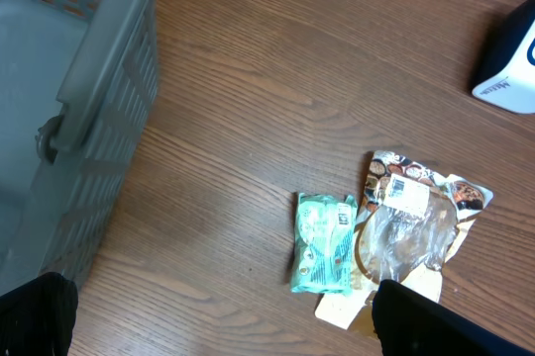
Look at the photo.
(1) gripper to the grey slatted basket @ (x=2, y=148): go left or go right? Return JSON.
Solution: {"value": "left"}
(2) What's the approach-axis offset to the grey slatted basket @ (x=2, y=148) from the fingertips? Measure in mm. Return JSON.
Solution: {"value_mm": 292}
